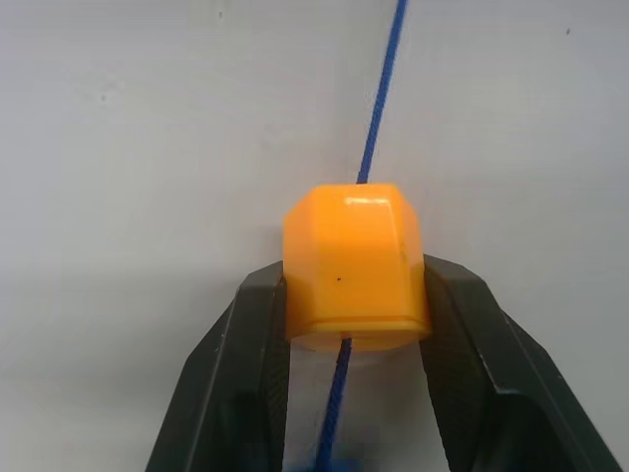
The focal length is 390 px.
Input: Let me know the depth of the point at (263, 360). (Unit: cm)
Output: ~6.2 cm.
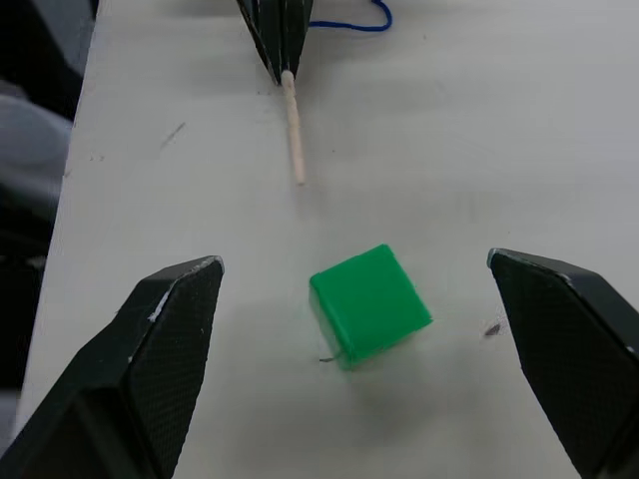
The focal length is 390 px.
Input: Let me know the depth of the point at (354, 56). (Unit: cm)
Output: ~18.6 cm.
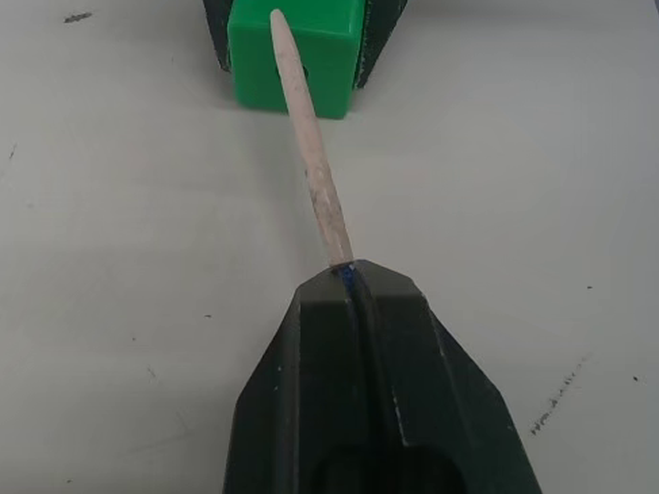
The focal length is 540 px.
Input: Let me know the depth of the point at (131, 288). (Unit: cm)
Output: ~11.9 cm.
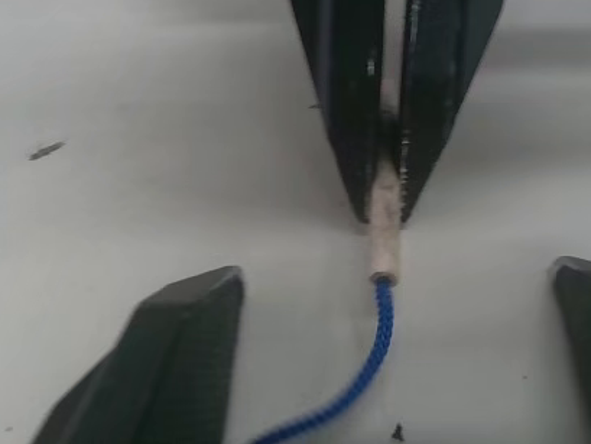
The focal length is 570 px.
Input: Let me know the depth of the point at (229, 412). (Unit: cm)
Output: ~9.1 cm.
